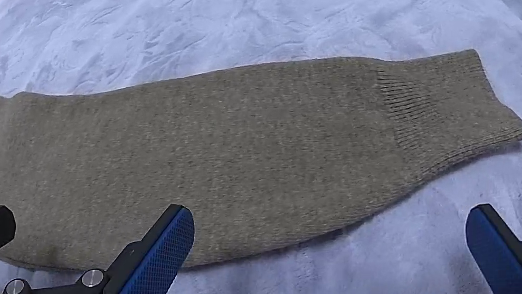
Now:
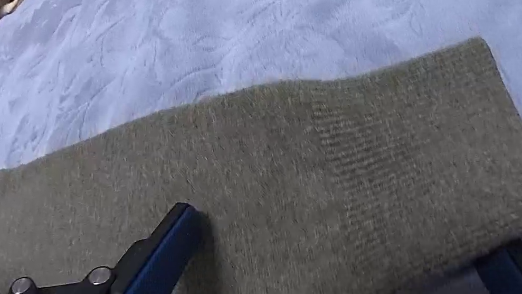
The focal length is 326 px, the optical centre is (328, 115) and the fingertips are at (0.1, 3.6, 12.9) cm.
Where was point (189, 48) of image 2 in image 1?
[283, 26]
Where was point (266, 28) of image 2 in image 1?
[340, 25]
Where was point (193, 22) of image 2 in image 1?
[283, 9]
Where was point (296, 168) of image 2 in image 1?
[366, 107]
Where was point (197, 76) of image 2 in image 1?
[290, 46]
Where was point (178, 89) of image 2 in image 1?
[277, 52]
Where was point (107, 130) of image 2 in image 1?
[214, 71]
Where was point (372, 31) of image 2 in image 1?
[410, 38]
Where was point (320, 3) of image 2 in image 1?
[376, 16]
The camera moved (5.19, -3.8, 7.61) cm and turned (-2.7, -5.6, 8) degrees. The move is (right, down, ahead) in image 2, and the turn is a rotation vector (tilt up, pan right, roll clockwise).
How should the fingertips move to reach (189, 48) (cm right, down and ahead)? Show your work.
Same point in image 1: (283, 26)
Lens distortion: too large to triangulate
Estimated depth ≈ 15.7 cm
Right of the camera ≈ -7.3 cm
Down from the camera ≈ -3.5 cm
Offset = (right, down, depth) - fingertips = (-7.3, -3.5, 15.7) - (0.1, 3.6, 12.9) = (-7.4, -7.1, 2.8) cm
Between the fingers? no
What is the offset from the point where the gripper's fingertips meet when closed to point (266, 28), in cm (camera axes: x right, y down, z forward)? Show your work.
Same point in image 1: (340, 25)
Lens distortion: small
With the camera's turn undone = (340, 25) rotated by (2.7, 5.6, -8) degrees = (358, 5)
Parallax in x = 358 - 266 = 92 px
Pixels from centre = 358 - 328 = 30 px
Depth = (focal length · move right - pixels from centre · move ahead) / parallax = (326 · 5.19 - 30 · 7.61) / 92 = (1691.94 - 228.3) / 92 = 1463.64 / 92 = 15.9 cm
Right of the camera ≈ -3.2 cm
Down from the camera ≈ -4.4 cm
Offset = (right, down, depth) - fingertips = (-3.2, -4.4, 15.9) - (0.1, 3.6, 12.9) = (-3.3, -8.0, 3.0) cm
Between the fingers? no
